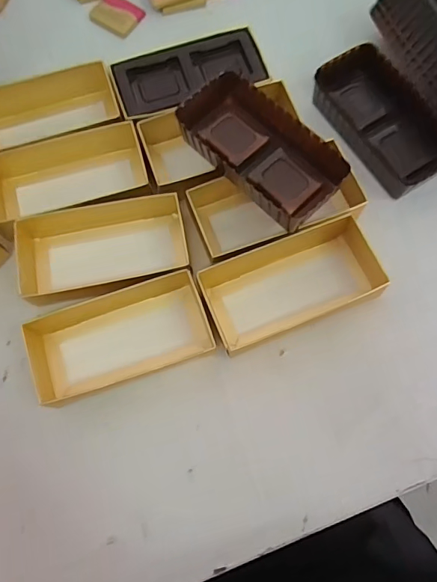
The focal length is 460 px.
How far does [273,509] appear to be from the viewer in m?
0.291

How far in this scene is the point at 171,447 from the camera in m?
0.303

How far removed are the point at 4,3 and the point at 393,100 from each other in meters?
0.340

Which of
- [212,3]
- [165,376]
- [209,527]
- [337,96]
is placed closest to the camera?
[209,527]

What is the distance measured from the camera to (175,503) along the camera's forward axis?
0.959 feet

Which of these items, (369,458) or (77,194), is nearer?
(369,458)

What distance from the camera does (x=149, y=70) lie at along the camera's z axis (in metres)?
0.350

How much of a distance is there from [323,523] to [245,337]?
126mm

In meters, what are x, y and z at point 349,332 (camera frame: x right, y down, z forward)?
(0.091, 0.029, 0.318)

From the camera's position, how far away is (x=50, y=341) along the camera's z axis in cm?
31.6

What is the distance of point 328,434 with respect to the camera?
1.001 feet

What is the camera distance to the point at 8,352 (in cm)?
32.1

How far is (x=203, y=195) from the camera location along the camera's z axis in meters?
0.346

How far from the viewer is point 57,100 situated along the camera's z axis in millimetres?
393

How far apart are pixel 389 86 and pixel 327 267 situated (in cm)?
15.5

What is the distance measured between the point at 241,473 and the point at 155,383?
0.268ft

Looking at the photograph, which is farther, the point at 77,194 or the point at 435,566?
the point at 435,566

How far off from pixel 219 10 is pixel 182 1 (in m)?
0.033

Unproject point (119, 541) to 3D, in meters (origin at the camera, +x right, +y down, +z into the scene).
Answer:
(-0.062, 0.156, 0.286)

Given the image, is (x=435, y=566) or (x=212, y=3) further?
(x=435, y=566)

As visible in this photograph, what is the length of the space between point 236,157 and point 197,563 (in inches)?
10.33

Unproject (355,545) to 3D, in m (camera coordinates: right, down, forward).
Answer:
(0.126, 0.233, 0.422)

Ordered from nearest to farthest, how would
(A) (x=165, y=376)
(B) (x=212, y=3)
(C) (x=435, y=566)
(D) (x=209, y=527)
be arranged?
(D) (x=209, y=527), (A) (x=165, y=376), (B) (x=212, y=3), (C) (x=435, y=566)
